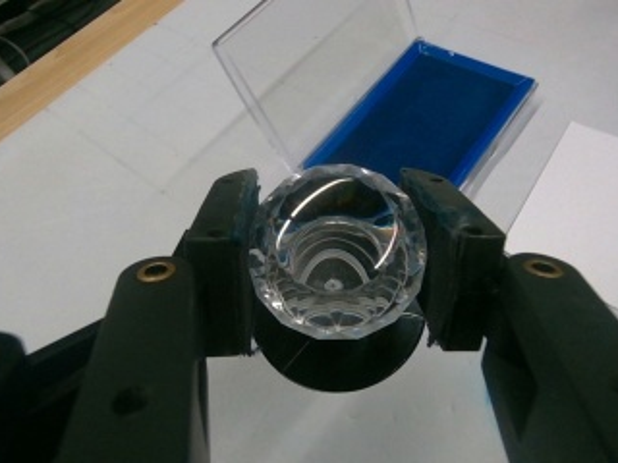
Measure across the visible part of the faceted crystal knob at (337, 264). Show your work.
Actual size ≈ 4.0 cm
Endpoints: (337, 166), (337, 338)
Size in the image = 338 - 166 = 172 px
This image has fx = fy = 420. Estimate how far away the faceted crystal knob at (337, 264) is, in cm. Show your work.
Depth = focal length · actual size / size in the image = 420 · 4.0 / 172 = 9.8 cm
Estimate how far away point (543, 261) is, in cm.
8.0
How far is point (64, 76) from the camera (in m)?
0.38
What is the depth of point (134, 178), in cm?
28.4
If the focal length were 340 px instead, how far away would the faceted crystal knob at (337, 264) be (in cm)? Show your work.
Depth = focal length · actual size / size in the image = 340 · 4.0 / 172 = 7.9 cm
